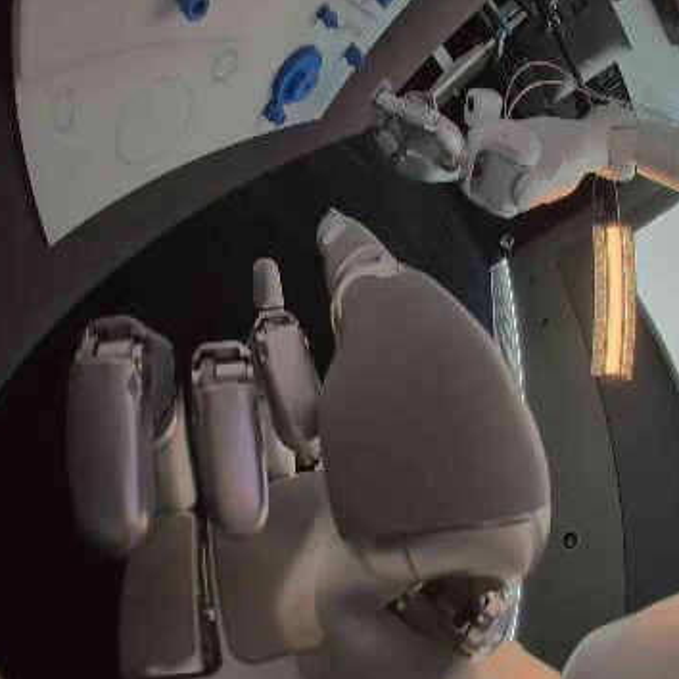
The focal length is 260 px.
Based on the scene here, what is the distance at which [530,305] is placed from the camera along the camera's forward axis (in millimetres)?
1986

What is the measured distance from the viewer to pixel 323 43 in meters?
0.20

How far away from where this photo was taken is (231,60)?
13.7 centimetres

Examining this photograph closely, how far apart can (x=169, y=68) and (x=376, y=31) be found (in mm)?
279

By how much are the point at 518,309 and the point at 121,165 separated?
105.50 inches

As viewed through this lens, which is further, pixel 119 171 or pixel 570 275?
pixel 570 275

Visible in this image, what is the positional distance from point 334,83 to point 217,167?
7.58 inches

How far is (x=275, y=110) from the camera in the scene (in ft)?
0.74

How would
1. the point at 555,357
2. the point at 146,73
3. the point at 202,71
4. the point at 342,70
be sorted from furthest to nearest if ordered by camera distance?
1. the point at 555,357
2. the point at 342,70
3. the point at 202,71
4. the point at 146,73

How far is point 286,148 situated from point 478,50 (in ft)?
4.87

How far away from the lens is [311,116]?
0.34 meters

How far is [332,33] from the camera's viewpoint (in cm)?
19.2

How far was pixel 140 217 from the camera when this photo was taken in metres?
0.20

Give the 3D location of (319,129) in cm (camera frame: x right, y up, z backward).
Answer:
(-3.9, 32.8, -43.8)

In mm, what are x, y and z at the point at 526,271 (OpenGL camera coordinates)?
(1901, 527, -2181)

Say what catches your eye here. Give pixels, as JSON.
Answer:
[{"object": "board", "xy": [116, 33]}]

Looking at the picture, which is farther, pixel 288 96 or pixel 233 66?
pixel 288 96

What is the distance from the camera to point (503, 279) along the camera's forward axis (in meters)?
2.37
